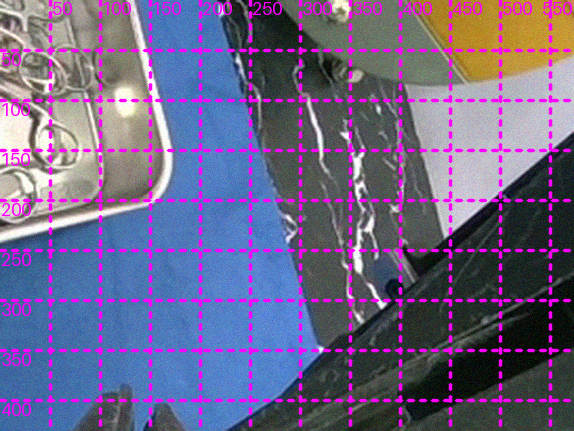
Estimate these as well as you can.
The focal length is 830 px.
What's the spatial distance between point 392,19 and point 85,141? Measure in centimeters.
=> 22.9
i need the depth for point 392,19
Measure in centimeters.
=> 56.1
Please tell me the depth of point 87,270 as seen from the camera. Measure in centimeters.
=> 42.0
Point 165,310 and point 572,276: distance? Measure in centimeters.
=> 32.9
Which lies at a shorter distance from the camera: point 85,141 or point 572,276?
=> point 572,276
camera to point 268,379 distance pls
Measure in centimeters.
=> 52.2
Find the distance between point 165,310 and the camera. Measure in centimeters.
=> 46.0
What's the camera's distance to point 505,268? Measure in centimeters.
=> 16.0
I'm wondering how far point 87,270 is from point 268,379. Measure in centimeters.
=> 15.6
